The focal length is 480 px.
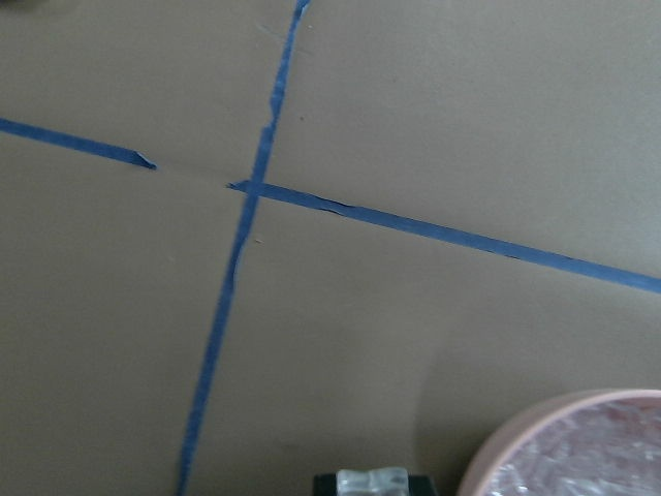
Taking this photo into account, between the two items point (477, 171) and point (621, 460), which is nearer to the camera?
point (621, 460)

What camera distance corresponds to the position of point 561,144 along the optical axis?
1.127 feet

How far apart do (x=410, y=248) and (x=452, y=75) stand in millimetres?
130

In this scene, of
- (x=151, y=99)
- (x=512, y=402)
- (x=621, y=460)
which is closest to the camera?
(x=621, y=460)

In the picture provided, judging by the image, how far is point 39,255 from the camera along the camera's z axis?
348 millimetres

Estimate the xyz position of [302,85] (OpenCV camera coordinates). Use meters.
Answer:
(-0.022, -0.119, 0.351)

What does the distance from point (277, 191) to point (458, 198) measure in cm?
13.0

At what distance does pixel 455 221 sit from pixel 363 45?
14.6cm

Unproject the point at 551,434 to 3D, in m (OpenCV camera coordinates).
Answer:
(0.129, 0.111, 0.280)

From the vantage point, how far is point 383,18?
35.3 centimetres

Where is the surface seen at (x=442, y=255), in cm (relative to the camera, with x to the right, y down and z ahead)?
(7.9, 0.7, 34.0)

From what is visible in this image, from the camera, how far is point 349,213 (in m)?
0.344

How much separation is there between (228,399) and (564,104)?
0.320 m

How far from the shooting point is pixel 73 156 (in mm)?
352

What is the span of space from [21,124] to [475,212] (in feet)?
1.120

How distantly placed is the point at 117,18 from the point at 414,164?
249 mm

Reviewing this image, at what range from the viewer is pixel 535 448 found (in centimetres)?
28.1

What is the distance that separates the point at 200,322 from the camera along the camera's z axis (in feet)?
1.121

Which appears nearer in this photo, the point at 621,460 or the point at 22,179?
the point at 621,460

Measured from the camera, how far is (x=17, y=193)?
351mm

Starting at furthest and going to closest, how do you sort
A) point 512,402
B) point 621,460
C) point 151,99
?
point 151,99 → point 512,402 → point 621,460

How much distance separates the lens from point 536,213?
341 mm

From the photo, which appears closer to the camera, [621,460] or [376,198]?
[621,460]
